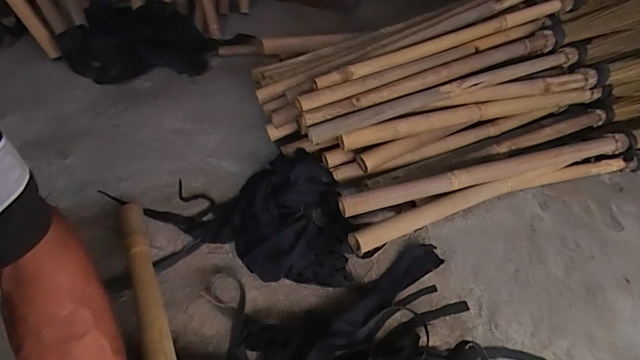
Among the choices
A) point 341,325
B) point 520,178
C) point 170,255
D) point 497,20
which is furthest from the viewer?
point 497,20

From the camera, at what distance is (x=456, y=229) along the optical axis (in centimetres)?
64.0

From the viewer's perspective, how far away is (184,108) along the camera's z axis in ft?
2.96

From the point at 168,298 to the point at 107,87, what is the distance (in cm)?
70.1

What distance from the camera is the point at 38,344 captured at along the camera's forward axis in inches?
9.82

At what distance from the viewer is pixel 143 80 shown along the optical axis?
96.1 cm

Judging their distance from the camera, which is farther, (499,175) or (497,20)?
(497,20)

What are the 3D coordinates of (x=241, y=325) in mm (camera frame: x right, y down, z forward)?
(-111, 205, 496)

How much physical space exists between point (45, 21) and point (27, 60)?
13.0 centimetres

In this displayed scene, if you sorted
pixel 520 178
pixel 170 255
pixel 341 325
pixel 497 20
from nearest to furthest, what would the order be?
pixel 341 325 → pixel 170 255 → pixel 520 178 → pixel 497 20

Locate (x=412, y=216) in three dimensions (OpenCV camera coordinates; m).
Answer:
(0.147, 0.058, 0.556)

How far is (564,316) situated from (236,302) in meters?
0.50

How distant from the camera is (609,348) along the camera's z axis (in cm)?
50.6

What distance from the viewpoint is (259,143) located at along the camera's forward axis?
0.76 metres

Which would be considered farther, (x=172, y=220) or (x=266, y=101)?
(x=266, y=101)

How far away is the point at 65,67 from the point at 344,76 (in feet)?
2.82

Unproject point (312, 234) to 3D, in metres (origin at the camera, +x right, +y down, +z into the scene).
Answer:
(-0.012, 0.087, 0.559)

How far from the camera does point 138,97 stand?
91.1 cm

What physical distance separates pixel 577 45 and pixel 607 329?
535 millimetres

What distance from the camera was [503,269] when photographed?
57.7 cm

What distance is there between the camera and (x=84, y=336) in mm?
263

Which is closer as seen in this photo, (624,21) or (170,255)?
(170,255)

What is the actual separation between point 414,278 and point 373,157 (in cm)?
21.1
